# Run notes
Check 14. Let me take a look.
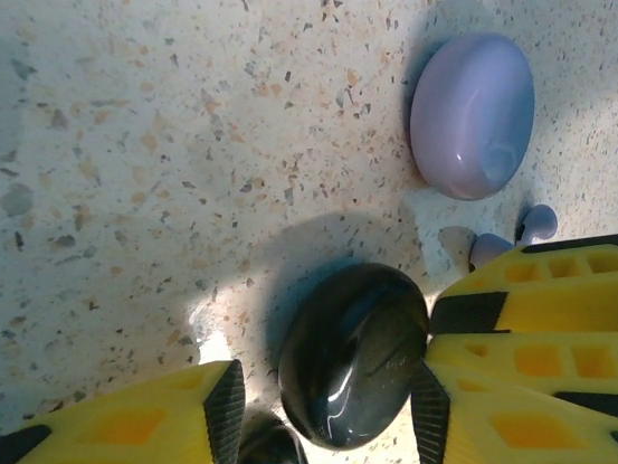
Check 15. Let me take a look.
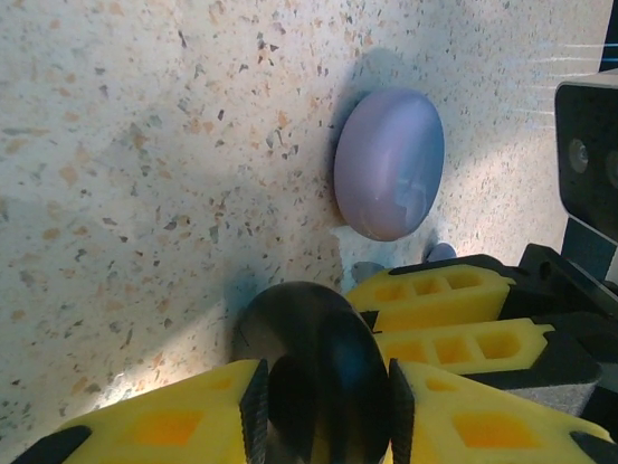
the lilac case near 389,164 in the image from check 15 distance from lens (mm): 124
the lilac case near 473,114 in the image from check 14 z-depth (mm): 115
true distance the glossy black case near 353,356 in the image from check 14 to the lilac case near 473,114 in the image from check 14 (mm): 70
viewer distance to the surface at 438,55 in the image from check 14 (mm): 119
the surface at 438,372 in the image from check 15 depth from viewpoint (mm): 82
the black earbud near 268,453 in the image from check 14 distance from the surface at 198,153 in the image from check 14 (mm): 76
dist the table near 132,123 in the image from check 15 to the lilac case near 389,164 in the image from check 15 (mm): 70
